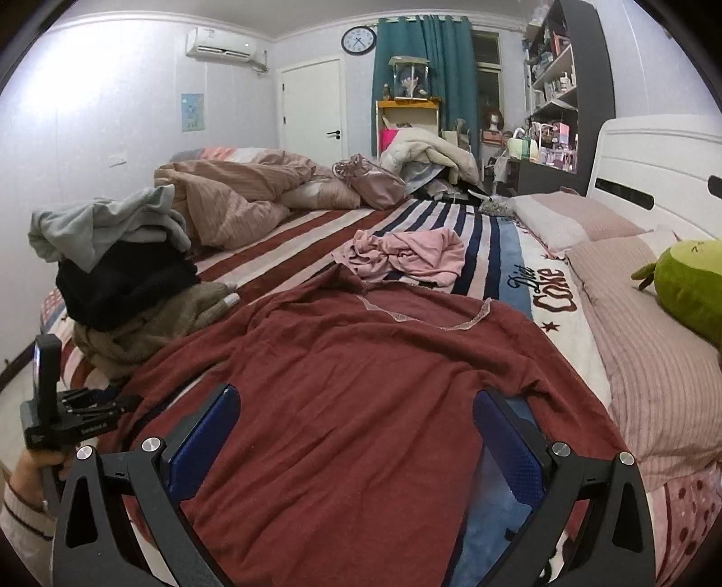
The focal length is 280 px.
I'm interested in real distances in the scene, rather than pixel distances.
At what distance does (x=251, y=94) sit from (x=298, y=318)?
3.320 metres

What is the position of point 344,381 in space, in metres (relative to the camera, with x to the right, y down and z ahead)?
(-0.011, 0.082, 0.306)

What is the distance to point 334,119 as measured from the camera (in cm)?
266.6

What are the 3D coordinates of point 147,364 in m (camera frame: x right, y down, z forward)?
(-0.278, 0.075, 0.293)

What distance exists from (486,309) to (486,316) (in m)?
0.012

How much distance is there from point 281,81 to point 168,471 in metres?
3.912

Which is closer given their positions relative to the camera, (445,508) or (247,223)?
(445,508)

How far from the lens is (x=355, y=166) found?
96.3 cm

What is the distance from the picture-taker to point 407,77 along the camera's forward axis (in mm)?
2002

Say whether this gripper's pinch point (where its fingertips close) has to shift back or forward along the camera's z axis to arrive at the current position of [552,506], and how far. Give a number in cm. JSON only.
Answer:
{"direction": "back", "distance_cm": 8.6}

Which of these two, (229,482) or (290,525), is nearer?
(290,525)

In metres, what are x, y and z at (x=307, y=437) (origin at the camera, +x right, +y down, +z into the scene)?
(-0.043, 0.121, 0.240)

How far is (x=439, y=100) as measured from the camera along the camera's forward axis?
2.036 meters

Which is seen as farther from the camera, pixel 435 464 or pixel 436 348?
pixel 436 348

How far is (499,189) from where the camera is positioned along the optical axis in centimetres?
160.2

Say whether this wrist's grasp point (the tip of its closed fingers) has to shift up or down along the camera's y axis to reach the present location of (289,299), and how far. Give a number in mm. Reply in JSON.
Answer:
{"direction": "up", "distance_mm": 50}

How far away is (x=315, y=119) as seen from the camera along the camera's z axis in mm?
2728

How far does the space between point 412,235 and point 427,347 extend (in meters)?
0.336

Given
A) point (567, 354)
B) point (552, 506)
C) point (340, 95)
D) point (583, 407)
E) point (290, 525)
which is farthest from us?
point (340, 95)

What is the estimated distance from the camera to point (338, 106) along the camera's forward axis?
2563 millimetres

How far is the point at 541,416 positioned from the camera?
234 millimetres

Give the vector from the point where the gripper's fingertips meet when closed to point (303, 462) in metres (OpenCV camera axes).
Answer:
(-0.046, 0.098, 0.086)

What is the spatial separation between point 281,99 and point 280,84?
0.710ft

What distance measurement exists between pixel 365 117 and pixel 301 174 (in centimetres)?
225.9

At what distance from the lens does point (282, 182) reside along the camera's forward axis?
882 millimetres

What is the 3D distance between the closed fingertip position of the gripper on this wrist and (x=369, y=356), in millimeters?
214

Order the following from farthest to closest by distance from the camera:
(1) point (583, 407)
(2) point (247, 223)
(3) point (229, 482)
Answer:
1. (2) point (247, 223)
2. (1) point (583, 407)
3. (3) point (229, 482)
